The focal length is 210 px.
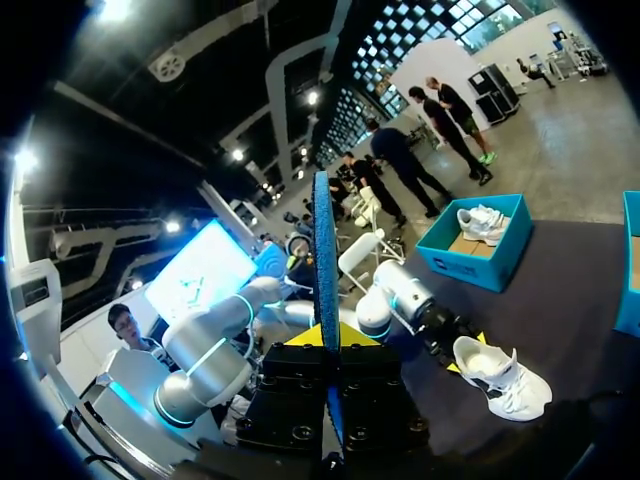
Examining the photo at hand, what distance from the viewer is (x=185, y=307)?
1475mm

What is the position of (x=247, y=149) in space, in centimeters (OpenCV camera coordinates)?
(-270.0, -302.1, 572.6)

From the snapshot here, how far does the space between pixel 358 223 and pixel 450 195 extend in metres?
1.574

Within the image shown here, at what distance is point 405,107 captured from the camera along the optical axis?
16.993 ft

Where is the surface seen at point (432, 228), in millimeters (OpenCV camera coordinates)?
(406, -71, 797)

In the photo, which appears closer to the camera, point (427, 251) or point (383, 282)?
point (383, 282)

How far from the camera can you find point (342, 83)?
5.530m

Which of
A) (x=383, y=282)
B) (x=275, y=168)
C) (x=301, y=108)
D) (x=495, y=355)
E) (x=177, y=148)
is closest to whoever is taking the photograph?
(x=495, y=355)

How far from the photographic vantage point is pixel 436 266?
746mm

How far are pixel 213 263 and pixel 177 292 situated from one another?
1.476 feet

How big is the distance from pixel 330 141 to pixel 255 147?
252.0cm

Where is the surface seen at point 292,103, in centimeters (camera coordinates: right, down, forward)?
(-124.1, -429.8, 522.7)

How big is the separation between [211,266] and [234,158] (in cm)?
519.5

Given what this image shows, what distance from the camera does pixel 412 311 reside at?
0.500 meters

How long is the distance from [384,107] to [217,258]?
6547 mm

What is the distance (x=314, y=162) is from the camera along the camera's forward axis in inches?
263.39

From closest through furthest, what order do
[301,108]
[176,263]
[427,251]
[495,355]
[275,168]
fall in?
[495,355], [427,251], [176,263], [301,108], [275,168]

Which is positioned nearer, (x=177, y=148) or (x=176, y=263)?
(x=176, y=263)

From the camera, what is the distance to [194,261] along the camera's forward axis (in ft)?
5.195

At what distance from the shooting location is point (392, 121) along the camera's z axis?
5.852 m

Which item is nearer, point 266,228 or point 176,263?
point 176,263

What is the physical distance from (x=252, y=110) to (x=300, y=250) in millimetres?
4251

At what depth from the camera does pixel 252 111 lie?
457.1 cm
